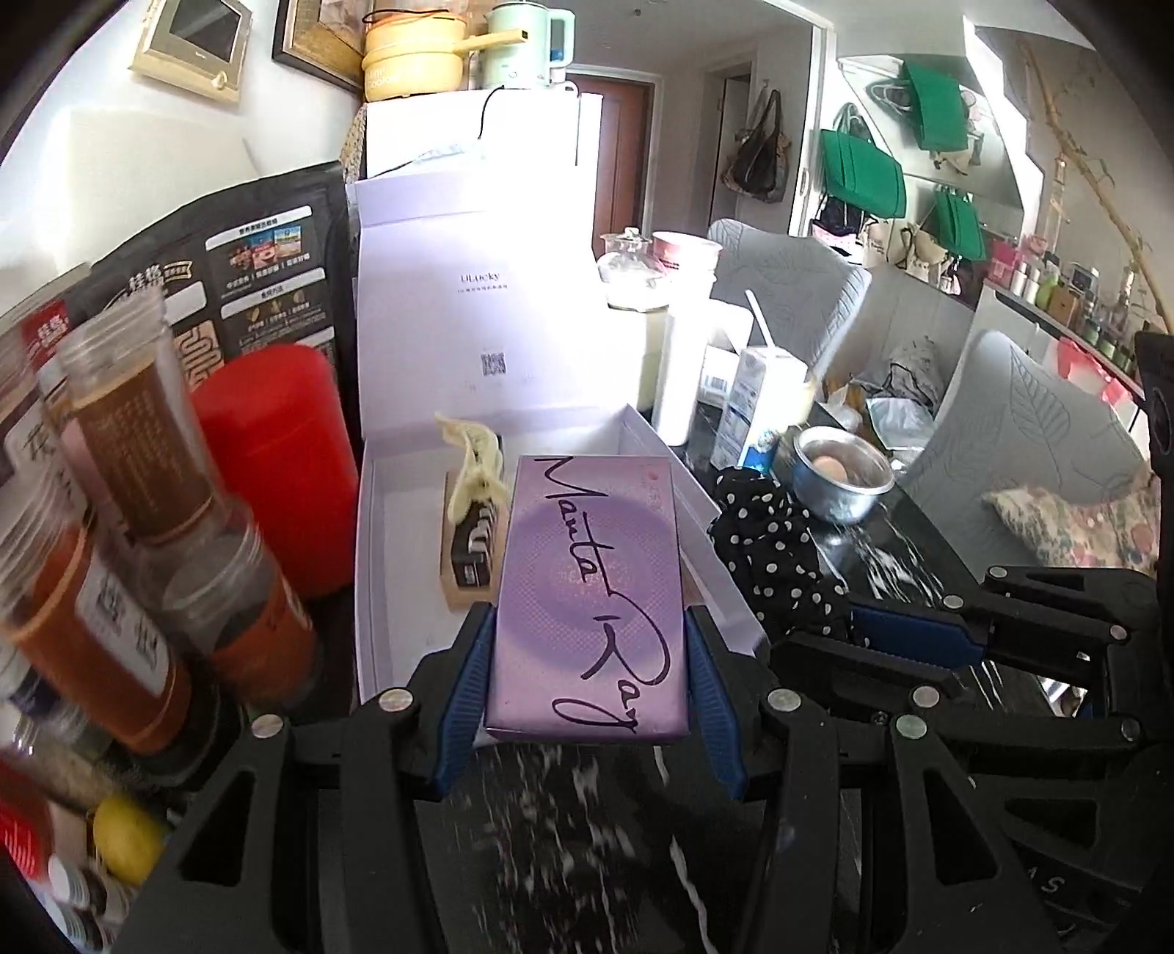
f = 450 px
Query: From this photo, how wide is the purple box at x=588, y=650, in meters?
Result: 0.049
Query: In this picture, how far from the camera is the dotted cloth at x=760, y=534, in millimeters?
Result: 128
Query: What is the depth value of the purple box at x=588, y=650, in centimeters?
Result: 10.8
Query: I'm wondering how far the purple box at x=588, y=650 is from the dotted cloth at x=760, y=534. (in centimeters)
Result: 6.2
